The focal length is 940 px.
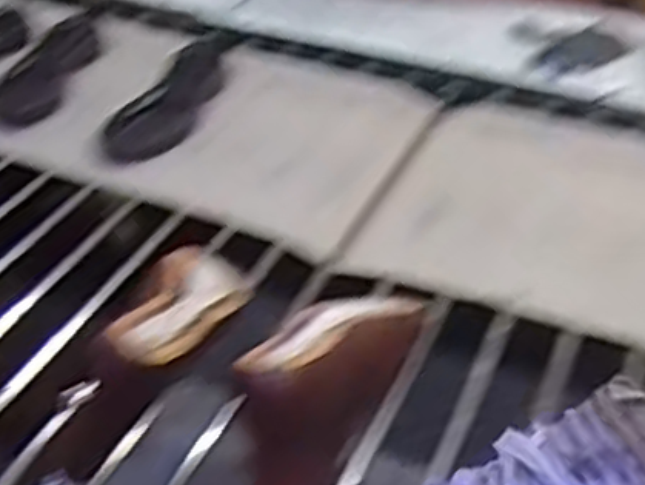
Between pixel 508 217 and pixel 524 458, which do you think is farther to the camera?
pixel 508 217

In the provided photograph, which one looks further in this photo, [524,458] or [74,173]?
[74,173]

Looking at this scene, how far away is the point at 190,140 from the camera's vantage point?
111.2 centimetres

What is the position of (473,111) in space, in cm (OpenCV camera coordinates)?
(18.8, -16.5, 119.6)

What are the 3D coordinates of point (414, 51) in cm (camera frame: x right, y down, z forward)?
(12.8, -26.6, 131.3)

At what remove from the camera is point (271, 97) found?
1.20 m

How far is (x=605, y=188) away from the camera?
1.07 m

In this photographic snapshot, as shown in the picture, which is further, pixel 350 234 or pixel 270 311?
pixel 350 234

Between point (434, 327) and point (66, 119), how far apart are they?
53.6 cm

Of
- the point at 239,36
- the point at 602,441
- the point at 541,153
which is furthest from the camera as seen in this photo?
the point at 239,36

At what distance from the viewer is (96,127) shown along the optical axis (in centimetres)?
110.5

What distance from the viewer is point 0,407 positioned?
78.7cm

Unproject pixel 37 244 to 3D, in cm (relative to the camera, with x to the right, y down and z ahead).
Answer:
(-30.0, 0.2, 97.3)

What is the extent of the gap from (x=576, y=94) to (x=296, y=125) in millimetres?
353

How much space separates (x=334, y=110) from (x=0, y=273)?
1.555 ft

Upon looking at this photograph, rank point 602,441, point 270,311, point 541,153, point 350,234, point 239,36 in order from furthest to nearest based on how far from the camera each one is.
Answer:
point 239,36, point 541,153, point 350,234, point 270,311, point 602,441

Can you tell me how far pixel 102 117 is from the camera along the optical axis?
3.692 ft

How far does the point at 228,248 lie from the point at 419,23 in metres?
0.56

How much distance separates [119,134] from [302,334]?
45.0 centimetres

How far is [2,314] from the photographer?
2.856 feet

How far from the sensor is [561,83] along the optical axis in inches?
47.73

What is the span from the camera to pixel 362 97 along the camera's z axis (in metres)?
1.23

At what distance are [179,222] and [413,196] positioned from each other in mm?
260
